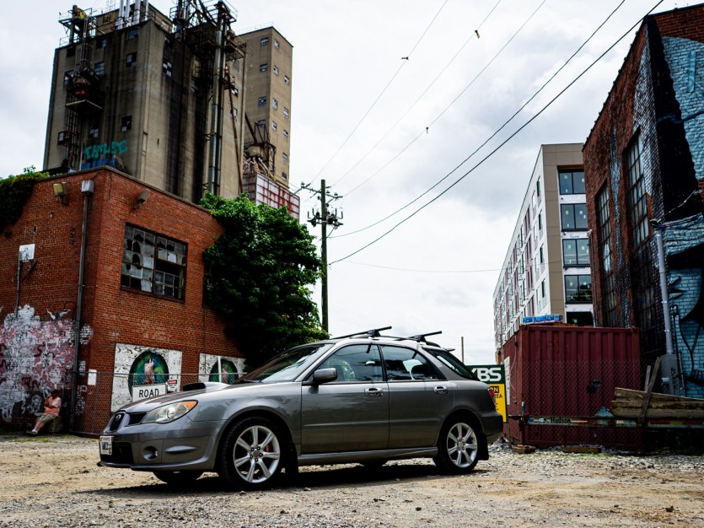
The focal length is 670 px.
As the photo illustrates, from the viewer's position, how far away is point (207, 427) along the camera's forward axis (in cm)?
644

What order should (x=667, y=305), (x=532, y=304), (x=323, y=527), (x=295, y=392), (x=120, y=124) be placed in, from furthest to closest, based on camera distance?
(x=532, y=304), (x=120, y=124), (x=667, y=305), (x=295, y=392), (x=323, y=527)

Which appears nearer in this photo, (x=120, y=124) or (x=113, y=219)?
(x=113, y=219)

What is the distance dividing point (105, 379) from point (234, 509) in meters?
14.0

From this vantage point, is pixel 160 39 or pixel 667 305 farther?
pixel 160 39

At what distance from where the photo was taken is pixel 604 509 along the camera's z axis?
17.8 feet

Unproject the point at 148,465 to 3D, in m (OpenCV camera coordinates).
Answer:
(-1.92, 1.91, 6.34)

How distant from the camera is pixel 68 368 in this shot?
1794cm

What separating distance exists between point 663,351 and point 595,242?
8.27m

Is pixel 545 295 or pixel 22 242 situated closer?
pixel 22 242

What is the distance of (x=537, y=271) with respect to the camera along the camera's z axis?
173 ft

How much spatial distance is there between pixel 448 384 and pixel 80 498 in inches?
171

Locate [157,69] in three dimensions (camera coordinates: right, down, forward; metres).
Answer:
(-12.79, -12.77, 43.94)

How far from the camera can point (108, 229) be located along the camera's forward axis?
18.7 metres

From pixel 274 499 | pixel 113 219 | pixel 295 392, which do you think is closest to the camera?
pixel 274 499

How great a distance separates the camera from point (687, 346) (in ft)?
44.4

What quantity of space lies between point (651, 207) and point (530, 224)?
138 ft

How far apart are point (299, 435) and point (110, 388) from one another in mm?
12806

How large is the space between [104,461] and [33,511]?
4.20 feet

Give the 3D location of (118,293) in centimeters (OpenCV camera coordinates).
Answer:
(-660, 85, 1891)

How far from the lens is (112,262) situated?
738 inches

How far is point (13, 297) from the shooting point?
1930cm

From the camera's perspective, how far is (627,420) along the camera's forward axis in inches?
471
